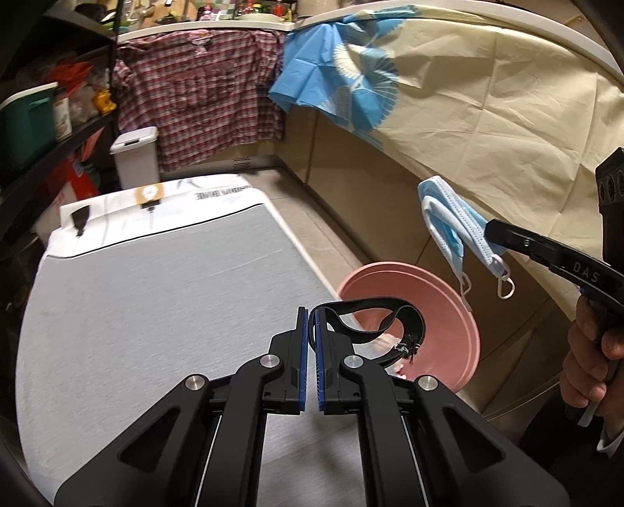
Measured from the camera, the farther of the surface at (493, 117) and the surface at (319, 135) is the surface at (319, 135).
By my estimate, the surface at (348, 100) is 54.0 cm from the camera.
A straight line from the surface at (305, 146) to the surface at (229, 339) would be 88.8 cm long.
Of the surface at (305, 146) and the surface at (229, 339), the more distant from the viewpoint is the surface at (305, 146).
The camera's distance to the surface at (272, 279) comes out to 28.9 cm.
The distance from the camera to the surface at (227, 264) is 30.0 cm.
